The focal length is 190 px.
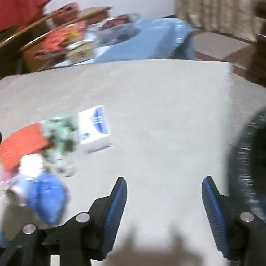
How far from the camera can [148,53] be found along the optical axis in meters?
0.647

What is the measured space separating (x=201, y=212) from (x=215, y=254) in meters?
0.069

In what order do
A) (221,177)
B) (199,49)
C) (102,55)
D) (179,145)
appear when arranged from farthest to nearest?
(199,49) > (102,55) > (179,145) > (221,177)

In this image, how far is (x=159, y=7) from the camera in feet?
6.889

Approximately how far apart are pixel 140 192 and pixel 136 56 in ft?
1.681

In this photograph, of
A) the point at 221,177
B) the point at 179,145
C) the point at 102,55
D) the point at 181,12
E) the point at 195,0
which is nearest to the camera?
the point at 221,177

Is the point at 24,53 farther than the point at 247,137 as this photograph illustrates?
Yes

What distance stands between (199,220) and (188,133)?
16.9cm

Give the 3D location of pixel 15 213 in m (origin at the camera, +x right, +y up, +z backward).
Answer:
(-0.254, -0.165, -0.320)

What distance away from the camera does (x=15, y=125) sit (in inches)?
21.38

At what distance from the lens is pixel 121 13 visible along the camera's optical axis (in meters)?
1.885

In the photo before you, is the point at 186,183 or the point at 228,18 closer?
the point at 186,183

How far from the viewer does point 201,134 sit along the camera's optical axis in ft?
1.126

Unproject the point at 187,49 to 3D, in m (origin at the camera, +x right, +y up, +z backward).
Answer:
(0.318, 0.513, -1.048)

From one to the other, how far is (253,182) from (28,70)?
61.07 inches

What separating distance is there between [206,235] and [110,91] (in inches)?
16.60

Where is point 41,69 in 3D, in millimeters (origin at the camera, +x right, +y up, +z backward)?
(-462, 304, -826)

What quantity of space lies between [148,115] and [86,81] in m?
0.290

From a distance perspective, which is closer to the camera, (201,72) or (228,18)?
(201,72)

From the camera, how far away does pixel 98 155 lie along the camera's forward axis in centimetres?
37.1

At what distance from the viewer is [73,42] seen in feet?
2.393

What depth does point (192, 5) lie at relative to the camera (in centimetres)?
196.7

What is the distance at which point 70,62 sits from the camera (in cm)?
72.2
